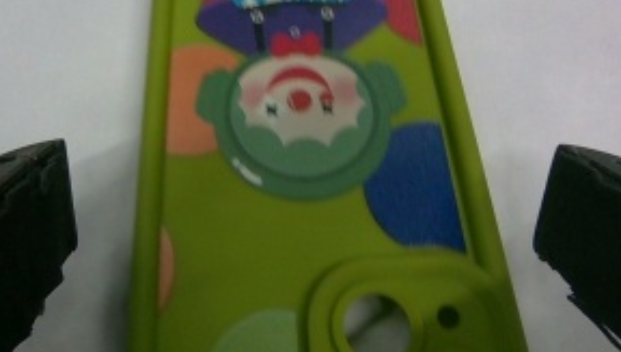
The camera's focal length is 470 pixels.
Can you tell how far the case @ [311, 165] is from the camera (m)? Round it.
About 0.11m.
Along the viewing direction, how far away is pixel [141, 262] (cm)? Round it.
The camera is 10cm from pixel [141, 262].
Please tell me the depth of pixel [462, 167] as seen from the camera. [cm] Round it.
Its depth is about 11cm.
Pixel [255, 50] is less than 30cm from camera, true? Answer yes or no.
yes
